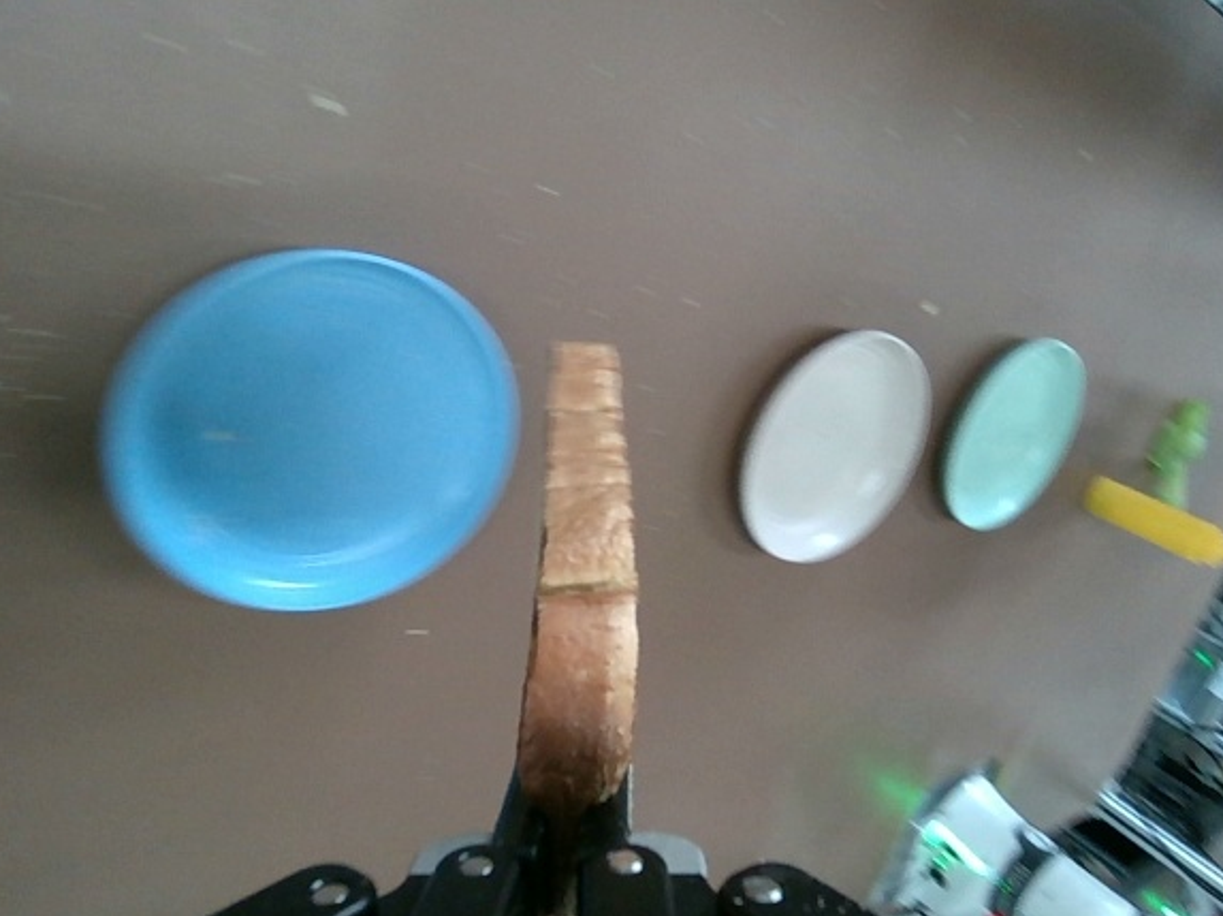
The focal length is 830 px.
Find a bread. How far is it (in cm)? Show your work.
Pixel: (575, 752)
Opposite edges: (539, 579), (636, 588)
Apparent size = √((636 − 539)² + (588 − 579)²) = 97 px
Actual size ≈ 1.6 cm
Depth = focal length × actual size / apparent size = 830 × 1.6 / 97 = 13.7 cm
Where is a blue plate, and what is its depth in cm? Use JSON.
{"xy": [312, 411], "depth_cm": 43.4}
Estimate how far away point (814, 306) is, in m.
0.616
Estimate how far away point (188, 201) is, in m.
0.368
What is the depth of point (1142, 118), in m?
0.748
